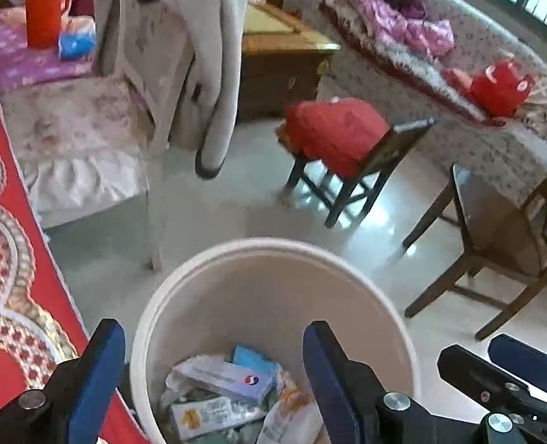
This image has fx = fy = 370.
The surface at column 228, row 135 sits 77.5 centimetres from the camera.
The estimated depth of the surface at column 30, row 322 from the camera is 20.3 centimetres.
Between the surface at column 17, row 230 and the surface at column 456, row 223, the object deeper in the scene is the surface at column 456, row 223.
